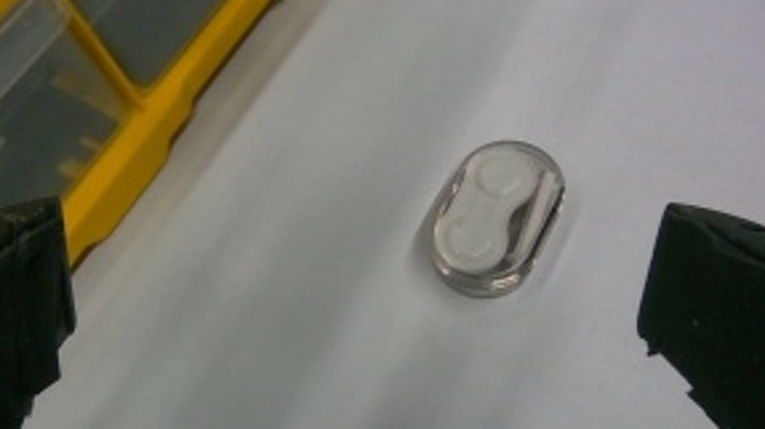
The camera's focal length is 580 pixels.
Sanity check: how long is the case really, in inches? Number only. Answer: 2.6
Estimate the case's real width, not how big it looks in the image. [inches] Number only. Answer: 1.6
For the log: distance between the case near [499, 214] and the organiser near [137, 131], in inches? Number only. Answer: 6.5
